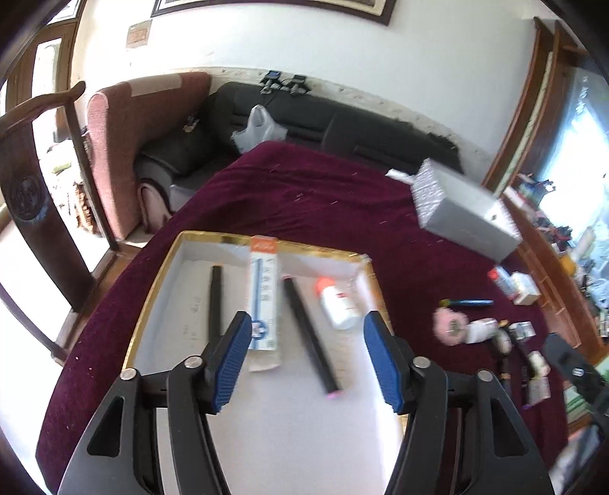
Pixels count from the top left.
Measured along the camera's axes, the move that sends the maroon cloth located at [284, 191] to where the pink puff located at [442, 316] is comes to 228 mm to the right, 206 mm down and 157 mm back.
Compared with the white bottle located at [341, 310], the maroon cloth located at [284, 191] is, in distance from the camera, farther.
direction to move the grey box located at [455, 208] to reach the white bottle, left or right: left
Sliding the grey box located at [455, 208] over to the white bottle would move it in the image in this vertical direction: down.
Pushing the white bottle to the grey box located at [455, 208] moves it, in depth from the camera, farther
